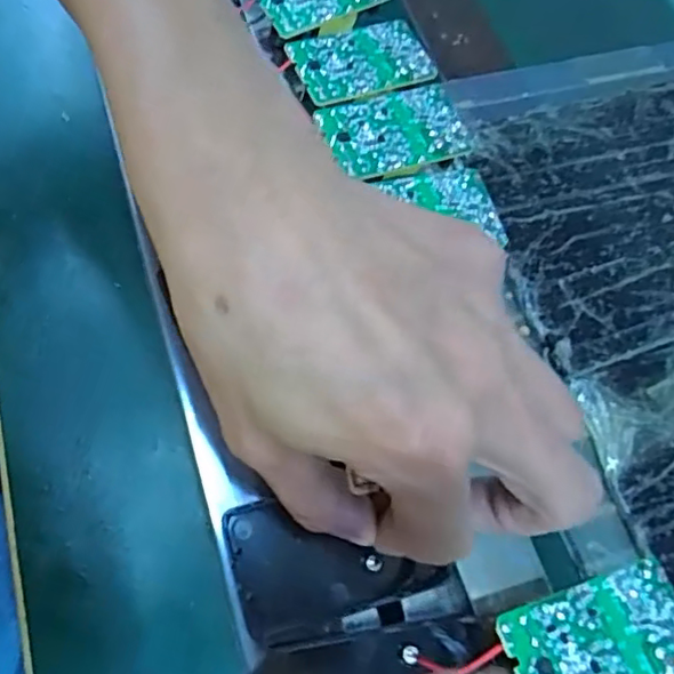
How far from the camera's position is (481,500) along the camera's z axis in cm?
23.7

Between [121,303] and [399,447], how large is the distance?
21.0 cm

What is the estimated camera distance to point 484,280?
0.187m

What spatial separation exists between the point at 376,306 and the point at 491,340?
3.2cm

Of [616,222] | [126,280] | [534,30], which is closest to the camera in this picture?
[126,280]

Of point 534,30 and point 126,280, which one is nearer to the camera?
point 126,280

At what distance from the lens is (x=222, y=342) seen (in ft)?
0.572

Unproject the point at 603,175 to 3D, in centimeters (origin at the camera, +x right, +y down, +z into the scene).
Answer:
(14.4, -9.4, 39.1)

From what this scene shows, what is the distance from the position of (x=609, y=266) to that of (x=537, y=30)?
0.566 ft

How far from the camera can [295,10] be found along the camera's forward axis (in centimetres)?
29.4

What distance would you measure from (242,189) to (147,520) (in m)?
0.188

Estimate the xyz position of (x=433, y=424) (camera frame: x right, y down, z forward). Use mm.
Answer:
(21, 20, 166)

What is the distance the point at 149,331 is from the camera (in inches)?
12.92

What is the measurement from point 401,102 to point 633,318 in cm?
16.6

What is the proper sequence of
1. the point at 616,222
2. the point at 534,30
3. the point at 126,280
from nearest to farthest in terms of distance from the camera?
the point at 126,280 < the point at 616,222 < the point at 534,30

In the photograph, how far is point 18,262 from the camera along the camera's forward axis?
32.5cm

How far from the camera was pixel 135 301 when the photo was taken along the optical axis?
330 mm

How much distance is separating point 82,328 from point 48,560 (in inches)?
4.34

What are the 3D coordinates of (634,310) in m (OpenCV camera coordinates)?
(0.145, -0.017, 0.363)

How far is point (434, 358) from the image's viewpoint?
171mm

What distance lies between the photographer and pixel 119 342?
322 millimetres
